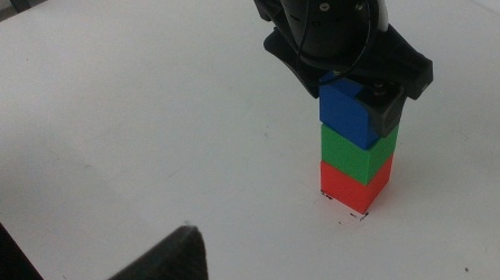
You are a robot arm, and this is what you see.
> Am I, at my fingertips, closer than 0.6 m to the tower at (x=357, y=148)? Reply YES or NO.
YES
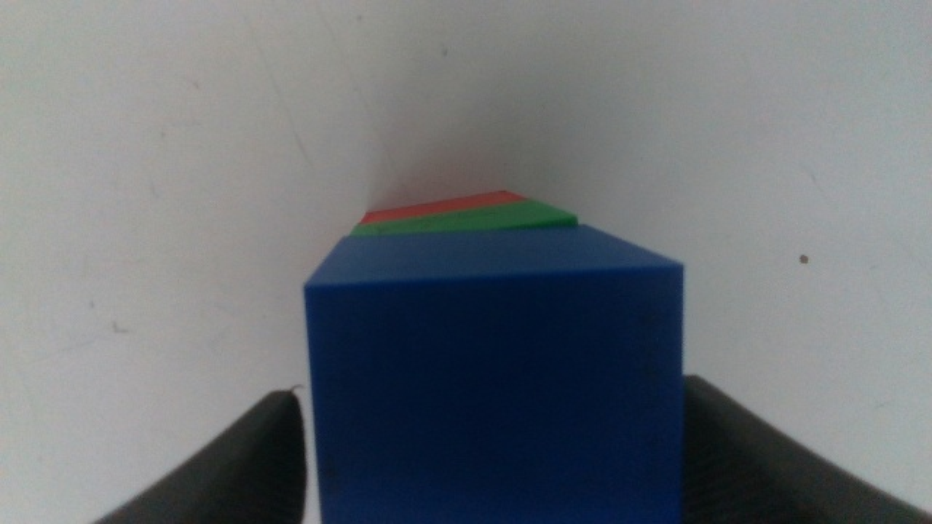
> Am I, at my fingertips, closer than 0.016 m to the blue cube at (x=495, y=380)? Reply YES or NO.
NO
